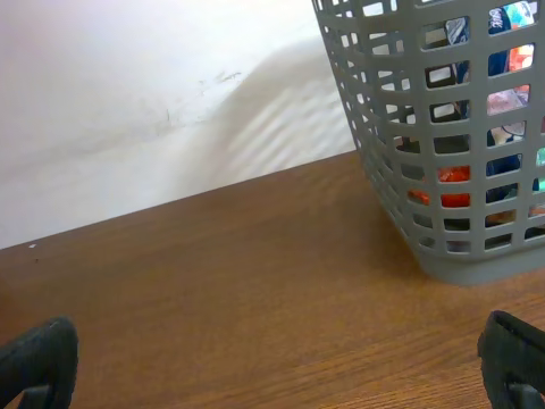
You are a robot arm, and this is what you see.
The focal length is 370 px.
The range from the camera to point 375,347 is 286 mm.
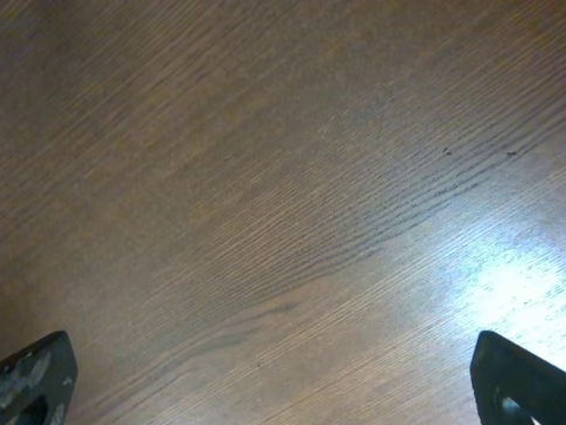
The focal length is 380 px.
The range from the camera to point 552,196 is 273 mm.
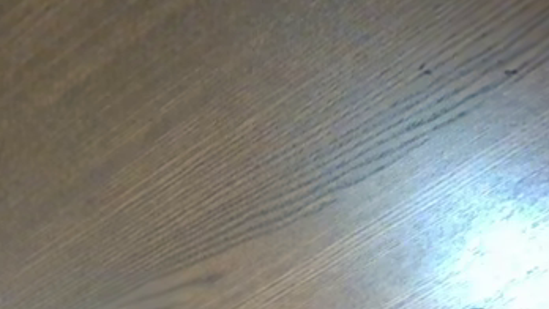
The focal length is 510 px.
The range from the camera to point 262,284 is 298 mm.
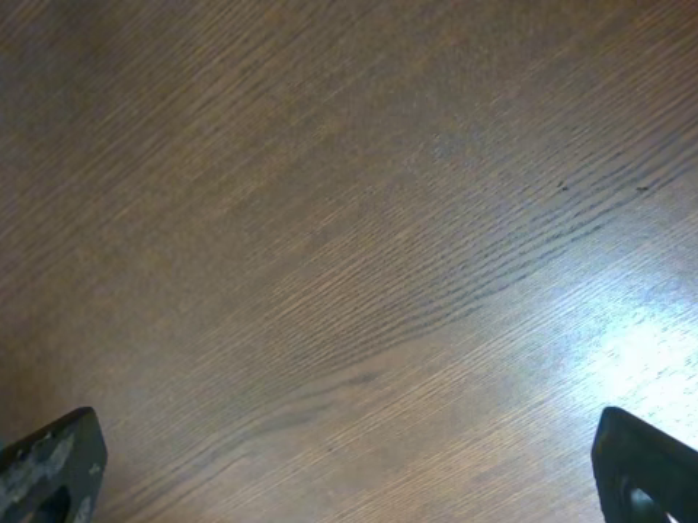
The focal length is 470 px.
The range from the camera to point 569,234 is 269 mm.
